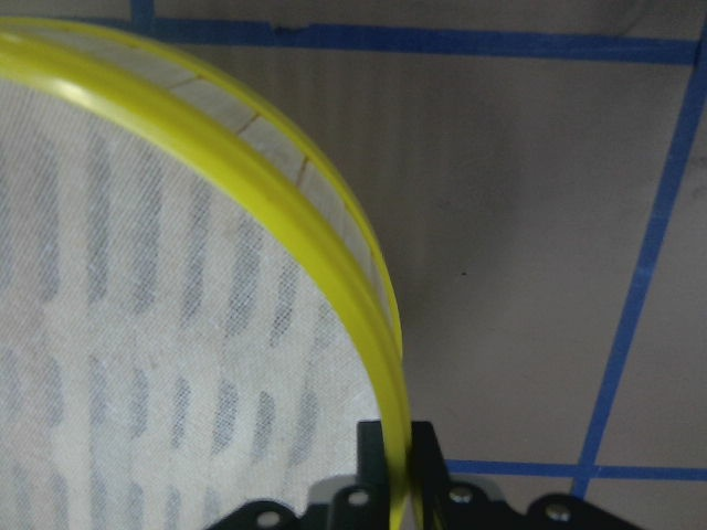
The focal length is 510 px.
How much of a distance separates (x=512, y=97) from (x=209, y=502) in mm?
216

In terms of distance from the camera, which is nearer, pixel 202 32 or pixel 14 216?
pixel 14 216

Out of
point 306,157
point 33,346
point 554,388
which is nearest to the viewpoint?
point 306,157

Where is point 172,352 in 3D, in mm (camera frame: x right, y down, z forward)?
(-69, 34, 189)

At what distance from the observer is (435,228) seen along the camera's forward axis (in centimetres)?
25.3

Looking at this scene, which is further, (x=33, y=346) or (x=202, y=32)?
(x=202, y=32)

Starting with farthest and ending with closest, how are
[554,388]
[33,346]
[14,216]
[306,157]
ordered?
[554,388] > [33,346] > [14,216] > [306,157]

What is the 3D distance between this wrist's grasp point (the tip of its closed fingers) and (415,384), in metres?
0.13

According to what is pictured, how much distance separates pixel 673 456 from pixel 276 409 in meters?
0.26

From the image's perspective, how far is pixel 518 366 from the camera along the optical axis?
284 millimetres

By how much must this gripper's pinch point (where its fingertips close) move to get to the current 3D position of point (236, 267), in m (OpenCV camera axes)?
(-0.053, -0.058, 0.013)

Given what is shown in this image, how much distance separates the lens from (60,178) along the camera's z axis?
162mm

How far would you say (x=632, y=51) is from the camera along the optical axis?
8.65 inches

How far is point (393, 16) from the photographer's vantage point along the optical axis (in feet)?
0.71

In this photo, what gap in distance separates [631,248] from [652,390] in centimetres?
9.2

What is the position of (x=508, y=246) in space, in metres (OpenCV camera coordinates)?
(0.074, -0.007, 0.256)

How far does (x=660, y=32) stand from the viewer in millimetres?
217

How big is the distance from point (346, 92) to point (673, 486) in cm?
31.0

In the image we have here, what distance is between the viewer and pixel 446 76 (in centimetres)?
22.5

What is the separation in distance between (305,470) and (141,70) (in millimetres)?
148

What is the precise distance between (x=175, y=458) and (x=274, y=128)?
144 mm

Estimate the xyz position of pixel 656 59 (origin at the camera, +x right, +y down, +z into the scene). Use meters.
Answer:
(0.129, -0.088, 0.221)

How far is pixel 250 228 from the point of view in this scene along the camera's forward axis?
0.538 ft

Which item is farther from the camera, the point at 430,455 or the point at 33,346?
the point at 33,346

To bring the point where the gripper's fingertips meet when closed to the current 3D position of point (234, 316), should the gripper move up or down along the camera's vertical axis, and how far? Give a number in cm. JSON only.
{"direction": "up", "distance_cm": 4.1}

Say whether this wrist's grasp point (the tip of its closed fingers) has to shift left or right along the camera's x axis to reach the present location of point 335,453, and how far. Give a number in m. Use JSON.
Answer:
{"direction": "left", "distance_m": 0.020}

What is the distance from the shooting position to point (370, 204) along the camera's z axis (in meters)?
0.25
